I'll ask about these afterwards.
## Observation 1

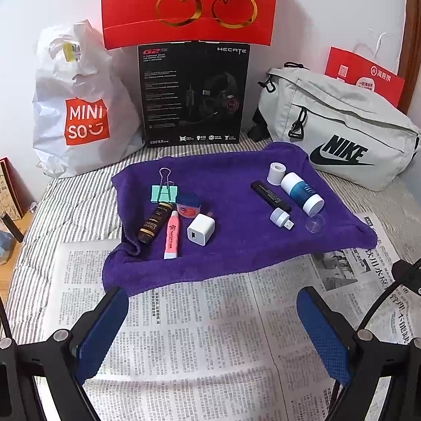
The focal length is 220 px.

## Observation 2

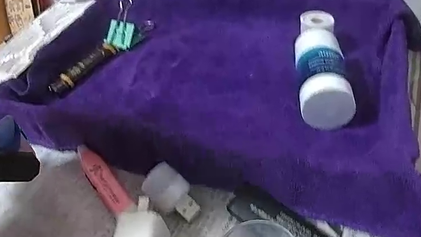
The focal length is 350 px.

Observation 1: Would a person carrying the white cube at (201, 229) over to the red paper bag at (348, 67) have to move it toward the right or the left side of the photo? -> right
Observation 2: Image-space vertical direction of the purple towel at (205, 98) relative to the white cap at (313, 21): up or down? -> down
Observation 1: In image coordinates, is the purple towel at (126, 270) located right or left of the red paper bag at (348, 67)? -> left
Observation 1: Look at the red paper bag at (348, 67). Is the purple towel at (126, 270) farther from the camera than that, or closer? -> closer
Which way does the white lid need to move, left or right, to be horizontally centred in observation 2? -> left
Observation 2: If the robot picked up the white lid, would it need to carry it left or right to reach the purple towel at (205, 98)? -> left
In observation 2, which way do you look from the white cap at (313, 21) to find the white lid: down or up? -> down
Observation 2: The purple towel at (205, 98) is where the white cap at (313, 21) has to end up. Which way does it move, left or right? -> left
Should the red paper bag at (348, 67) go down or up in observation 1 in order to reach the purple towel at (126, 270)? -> down
